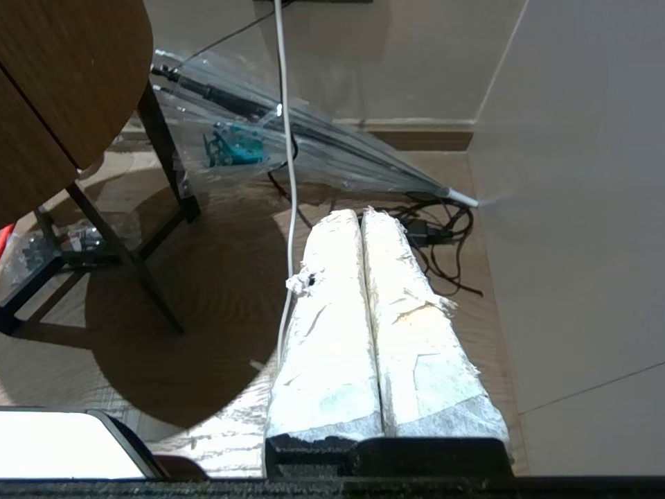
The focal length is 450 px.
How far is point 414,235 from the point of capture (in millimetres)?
796

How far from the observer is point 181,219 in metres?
0.81

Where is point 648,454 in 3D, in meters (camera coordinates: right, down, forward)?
(0.292, 0.190, 0.412)

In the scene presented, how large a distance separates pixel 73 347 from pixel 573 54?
0.82m

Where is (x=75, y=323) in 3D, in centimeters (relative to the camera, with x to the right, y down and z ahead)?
(-42.6, 12.2, 71.9)

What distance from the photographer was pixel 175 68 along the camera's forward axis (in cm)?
72.5

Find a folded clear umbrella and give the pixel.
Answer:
(298, 132)

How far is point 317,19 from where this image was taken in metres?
0.65

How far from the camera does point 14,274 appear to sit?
751mm

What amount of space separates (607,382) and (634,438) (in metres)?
0.06

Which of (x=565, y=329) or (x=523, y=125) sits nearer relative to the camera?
(x=565, y=329)

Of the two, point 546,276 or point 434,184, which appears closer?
point 546,276

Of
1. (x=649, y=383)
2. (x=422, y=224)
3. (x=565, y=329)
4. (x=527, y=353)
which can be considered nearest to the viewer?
(x=649, y=383)

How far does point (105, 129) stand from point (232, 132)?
0.41m

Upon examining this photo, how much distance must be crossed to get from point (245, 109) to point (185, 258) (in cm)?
28.0

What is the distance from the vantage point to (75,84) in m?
0.30

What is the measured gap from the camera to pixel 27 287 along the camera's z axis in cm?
69.6

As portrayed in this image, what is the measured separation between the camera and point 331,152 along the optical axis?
2.575 ft
